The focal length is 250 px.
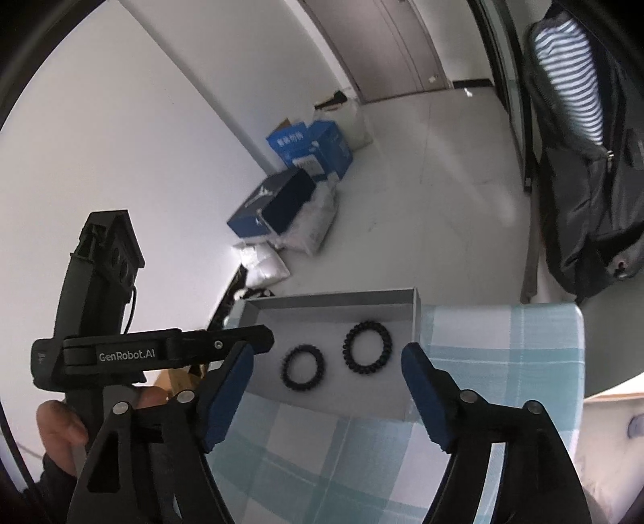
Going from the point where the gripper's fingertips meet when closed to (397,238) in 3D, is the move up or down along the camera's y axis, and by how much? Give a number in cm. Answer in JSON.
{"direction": "up", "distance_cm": 18.0}

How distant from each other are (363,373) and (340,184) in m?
1.154

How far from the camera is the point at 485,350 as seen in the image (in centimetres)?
17.5

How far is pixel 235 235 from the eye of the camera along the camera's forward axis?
3.493 ft

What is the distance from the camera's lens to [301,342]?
0.267 m

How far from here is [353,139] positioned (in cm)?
127.6

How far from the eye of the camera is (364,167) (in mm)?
1217

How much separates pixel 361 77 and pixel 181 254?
2.045 metres

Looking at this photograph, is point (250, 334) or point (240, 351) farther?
point (250, 334)

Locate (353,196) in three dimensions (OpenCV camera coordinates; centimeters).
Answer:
(11.2, -38.9, 111.0)

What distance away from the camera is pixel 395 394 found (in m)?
0.191

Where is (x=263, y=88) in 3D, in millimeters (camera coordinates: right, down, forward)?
(-381, -1099, 1074)

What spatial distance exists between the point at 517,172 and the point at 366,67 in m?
1.657

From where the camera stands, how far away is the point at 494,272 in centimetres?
60.6

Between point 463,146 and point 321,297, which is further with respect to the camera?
point 463,146

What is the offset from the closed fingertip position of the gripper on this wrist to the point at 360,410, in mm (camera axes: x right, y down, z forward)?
(26, 81, 69)

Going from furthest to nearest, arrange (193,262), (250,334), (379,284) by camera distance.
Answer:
(193,262) → (379,284) → (250,334)

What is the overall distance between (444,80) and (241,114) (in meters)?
1.648

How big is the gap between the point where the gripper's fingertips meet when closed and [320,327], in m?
0.135

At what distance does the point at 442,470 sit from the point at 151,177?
110.3 cm

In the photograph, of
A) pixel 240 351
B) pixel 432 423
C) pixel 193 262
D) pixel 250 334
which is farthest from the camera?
pixel 193 262

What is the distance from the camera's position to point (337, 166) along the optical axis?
120.8 centimetres

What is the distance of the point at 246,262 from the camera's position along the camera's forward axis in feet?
3.375

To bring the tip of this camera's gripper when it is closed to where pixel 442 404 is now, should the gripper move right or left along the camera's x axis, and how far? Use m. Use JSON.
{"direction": "right", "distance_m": 0.036}

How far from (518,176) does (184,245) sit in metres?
1.379

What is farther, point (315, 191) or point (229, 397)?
point (315, 191)

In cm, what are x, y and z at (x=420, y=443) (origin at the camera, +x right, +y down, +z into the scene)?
(7.5, 13.5, 16.2)
